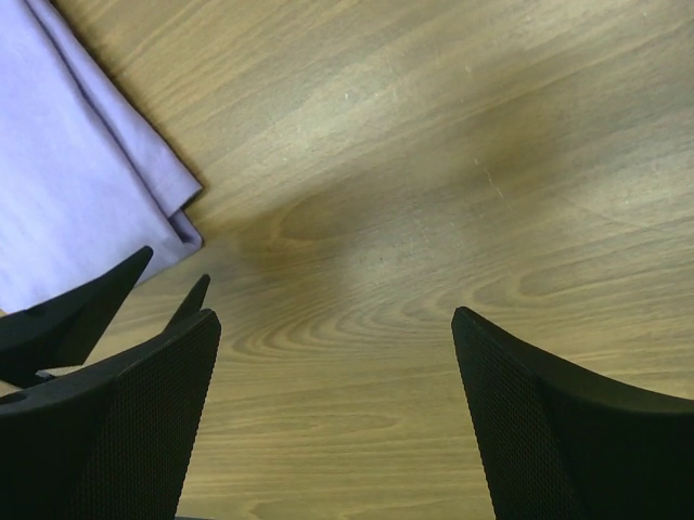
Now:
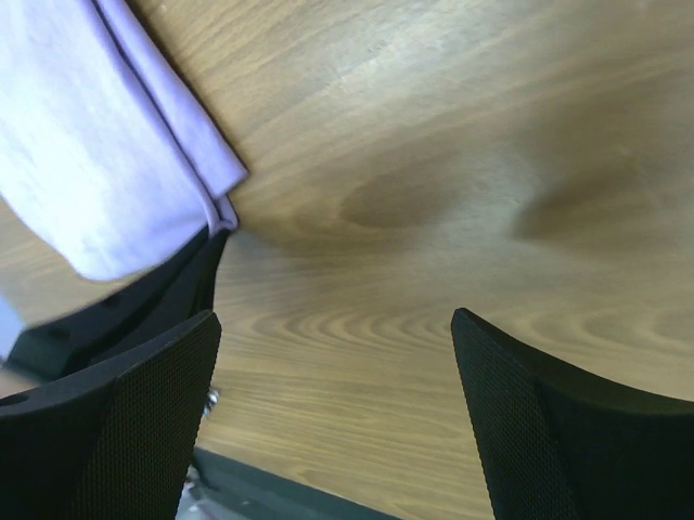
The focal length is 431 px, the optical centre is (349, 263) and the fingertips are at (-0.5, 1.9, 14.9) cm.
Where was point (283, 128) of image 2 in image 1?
[229, 165]
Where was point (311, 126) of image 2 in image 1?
[252, 162]
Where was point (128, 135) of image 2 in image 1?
[88, 167]
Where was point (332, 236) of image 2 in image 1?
[274, 253]
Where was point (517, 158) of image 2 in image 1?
[408, 172]
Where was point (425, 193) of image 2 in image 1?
[346, 207]
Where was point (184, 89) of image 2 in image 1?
[144, 122]
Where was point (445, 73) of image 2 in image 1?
[352, 115]
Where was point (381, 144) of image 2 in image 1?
[309, 171]
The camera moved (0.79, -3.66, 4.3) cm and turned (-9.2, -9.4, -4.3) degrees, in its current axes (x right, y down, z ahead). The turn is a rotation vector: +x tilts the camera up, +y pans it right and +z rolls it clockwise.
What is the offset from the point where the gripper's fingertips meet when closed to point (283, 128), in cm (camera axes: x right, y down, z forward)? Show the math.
Match in image 1: (229, 165)
Lens distortion: small
Without the rotation = (229, 165) rotated by (9.2, 9.4, 4.3) degrees = (309, 87)
Disparity in y = 87 - 128 = -41 px
Pixels from centre = 87 - 263 = -176 px
Depth = (focal length × move down - pixels from centre × move ahead) / disparity = (431 × (-3.66) - (-176) × 4.3) / (-41) = (-1577.46 - (-756.8)) / (-41) = -820.66 / (-41) = 20.0 cm
Right of the camera = (x - centre x) × depth / focal length = (283 - 349) × 20.0 / 431 = -3.1 cm
Down from the camera = (y - centre y) × depth / focal length = (128 - 263) × 20.0 / 431 = -6.3 cm
Offset = (right, down, depth) - fingertips = (-3.1, -6.3, 20.0) - (-0.5, 1.9, 14.9) = (-2.6, -8.2, 5.1) cm
Between the fingers? no
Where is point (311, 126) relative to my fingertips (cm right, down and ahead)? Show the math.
Match in image 1: (252, 162)
Lens distortion: small
Without the rotation = (252, 162) rotated by (9.2, 9.4, 4.3) degrees = (332, 84)
Disparity in y = 84 - 126 = -42 px
Pixels from centre = 84 - 263 = -179 px
Depth = (focal length × move down - pixels from centre × move ahead) / disparity = (431 × (-3.66) - (-179) × 4.3) / (-42) = (-1577.46 - (-769.7)) / (-42) = -807.76 / (-42) = 19.2 cm
Right of the camera = (x - centre x) × depth / focal length = (311 - 349) × 19.2 / 431 = -1.7 cm
Down from the camera = (y - centre y) × depth / focal length = (126 - 263) × 19.2 / 431 = -6.1 cm
Offset = (right, down, depth) - fingertips = (-1.7, -6.1, 19.2) - (-0.5, 1.9, 14.9) = (-1.2, -8.0, 4.3) cm
Between the fingers? no
